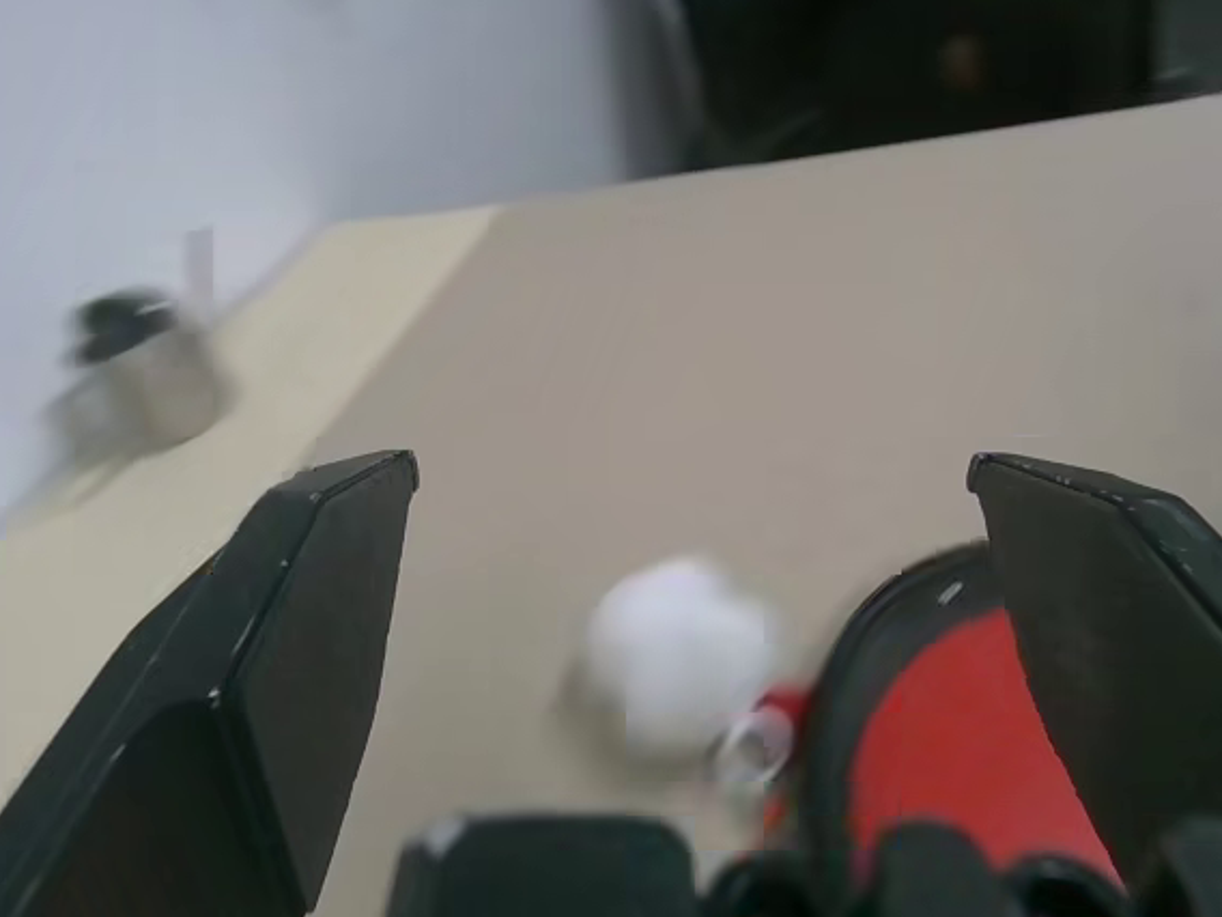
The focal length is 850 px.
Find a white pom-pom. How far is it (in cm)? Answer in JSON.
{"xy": [680, 655], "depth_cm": 27.1}
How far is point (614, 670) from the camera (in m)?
0.278
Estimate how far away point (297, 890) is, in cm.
6.7
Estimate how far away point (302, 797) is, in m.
0.068
